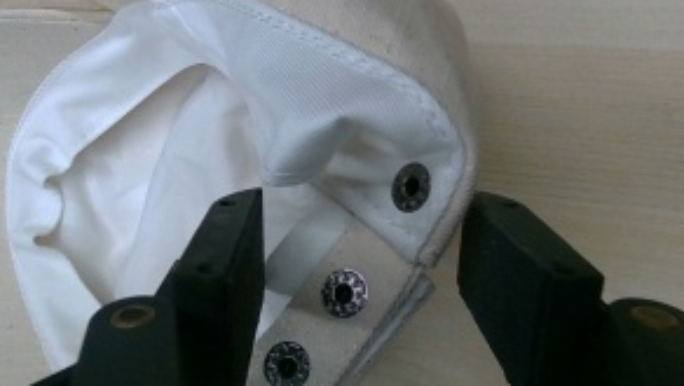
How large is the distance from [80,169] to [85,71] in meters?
0.044

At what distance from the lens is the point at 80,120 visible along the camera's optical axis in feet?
0.684

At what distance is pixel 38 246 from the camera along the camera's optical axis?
0.217 m

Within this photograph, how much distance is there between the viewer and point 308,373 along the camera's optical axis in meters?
0.093

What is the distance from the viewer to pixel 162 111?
21.1 cm

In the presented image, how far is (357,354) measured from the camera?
0.304 ft

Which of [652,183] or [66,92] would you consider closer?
[652,183]

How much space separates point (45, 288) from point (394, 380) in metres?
0.154

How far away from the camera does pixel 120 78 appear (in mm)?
201

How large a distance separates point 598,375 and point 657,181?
0.376ft

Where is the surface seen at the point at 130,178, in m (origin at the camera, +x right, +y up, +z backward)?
(-0.093, 0.006, -0.219)

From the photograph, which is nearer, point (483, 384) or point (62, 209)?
point (483, 384)

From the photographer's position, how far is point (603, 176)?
0.546ft

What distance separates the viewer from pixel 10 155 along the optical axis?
0.703 feet

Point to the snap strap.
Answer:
(352, 302)

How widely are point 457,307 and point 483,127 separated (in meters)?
0.064

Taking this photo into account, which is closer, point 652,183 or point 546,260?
point 546,260

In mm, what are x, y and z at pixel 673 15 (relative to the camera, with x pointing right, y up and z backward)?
(102, 55, -160)
